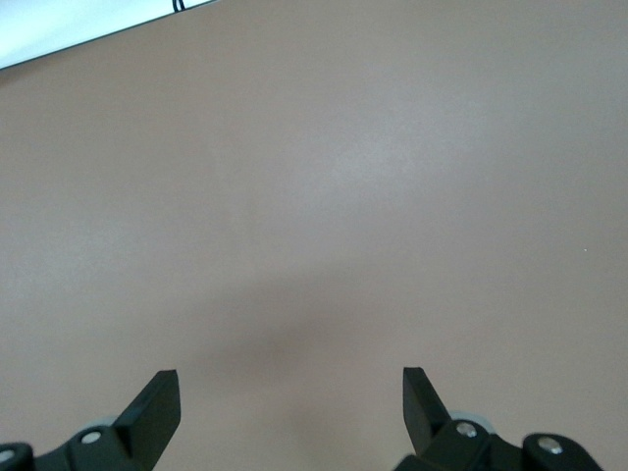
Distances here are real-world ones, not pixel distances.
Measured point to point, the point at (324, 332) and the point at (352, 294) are 0.085 metres apart.
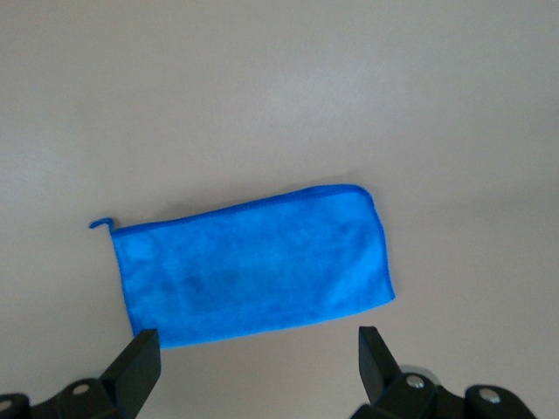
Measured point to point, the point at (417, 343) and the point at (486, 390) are 0.326 metres apart.
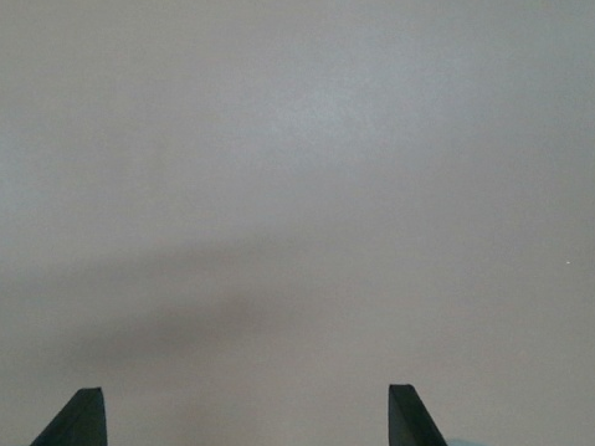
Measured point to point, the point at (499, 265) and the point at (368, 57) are 0.332 metres apart.
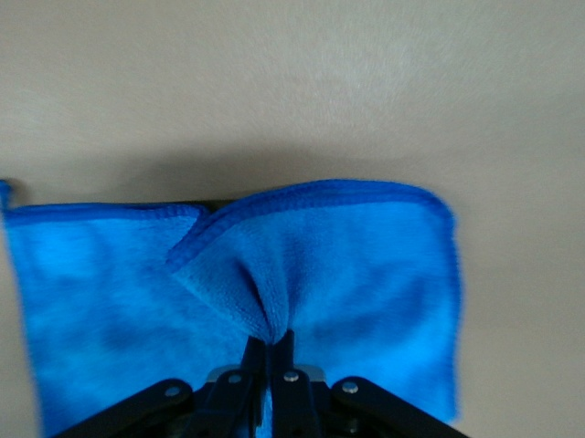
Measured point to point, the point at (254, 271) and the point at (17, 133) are 0.131 metres apart.
